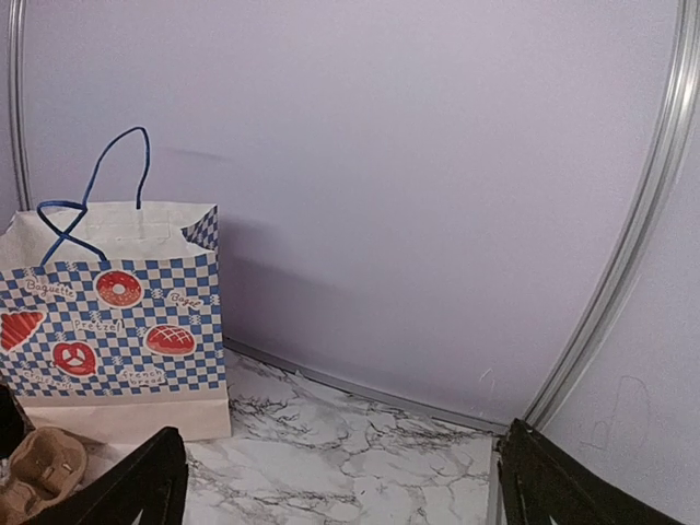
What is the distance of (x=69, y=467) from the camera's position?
1.133 ft

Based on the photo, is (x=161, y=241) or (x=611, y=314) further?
(x=611, y=314)

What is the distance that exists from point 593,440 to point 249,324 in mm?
549

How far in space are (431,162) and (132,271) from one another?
0.346 metres

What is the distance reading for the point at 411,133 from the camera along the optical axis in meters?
0.422

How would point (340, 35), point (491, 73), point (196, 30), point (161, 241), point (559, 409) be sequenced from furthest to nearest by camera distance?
point (559, 409)
point (196, 30)
point (340, 35)
point (491, 73)
point (161, 241)

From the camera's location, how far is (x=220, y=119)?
0.486 metres

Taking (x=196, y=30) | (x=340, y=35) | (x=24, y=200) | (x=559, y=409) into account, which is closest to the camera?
(x=340, y=35)

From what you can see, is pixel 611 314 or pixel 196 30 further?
pixel 196 30

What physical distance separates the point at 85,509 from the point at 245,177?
497mm

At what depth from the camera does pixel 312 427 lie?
50.1 cm

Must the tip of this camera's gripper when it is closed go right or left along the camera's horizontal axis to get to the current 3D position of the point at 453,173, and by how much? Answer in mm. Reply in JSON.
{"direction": "right", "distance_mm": 132}

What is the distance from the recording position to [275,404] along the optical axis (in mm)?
528

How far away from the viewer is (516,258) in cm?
44.3

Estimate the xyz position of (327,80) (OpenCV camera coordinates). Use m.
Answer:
(-0.016, -0.218, 0.424)

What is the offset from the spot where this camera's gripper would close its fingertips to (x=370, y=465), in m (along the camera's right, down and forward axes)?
(0.038, 0.223, 0.361)

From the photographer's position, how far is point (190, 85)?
478mm

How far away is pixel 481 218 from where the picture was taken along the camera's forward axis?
1.432ft

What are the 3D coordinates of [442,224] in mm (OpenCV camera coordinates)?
(126, -44, 456)

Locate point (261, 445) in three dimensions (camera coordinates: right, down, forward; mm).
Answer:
(-106, 250, 459)

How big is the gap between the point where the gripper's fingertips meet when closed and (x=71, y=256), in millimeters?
323

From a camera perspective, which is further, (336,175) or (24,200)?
(24,200)

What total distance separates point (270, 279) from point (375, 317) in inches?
6.66

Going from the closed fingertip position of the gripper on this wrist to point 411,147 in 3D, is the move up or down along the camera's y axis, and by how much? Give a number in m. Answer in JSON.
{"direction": "up", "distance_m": 0.186}

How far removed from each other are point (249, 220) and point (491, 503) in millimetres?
528

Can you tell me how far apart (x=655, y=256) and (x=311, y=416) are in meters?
0.508

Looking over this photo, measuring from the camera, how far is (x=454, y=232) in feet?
1.494
